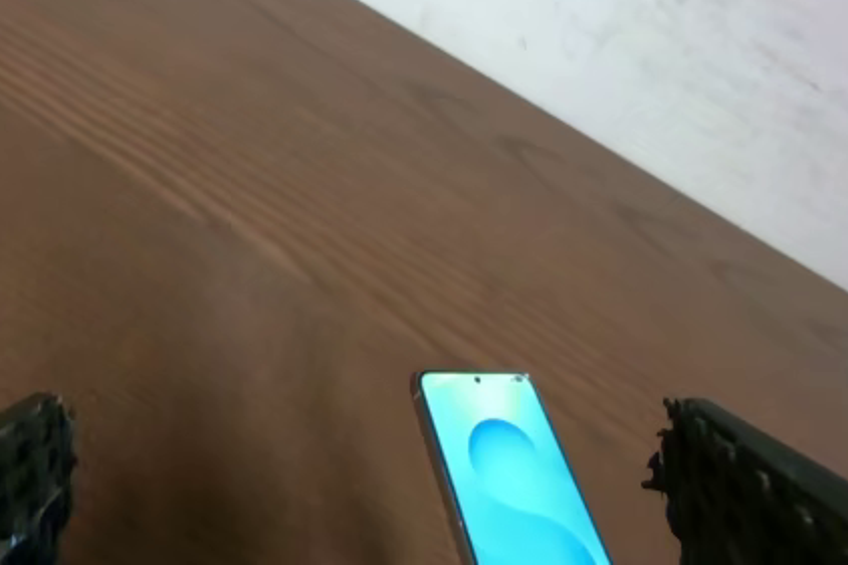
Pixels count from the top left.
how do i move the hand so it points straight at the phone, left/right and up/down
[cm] 6.4 centimeters right, 16.2 centimeters down
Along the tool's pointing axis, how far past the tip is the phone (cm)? 12.4 centimeters
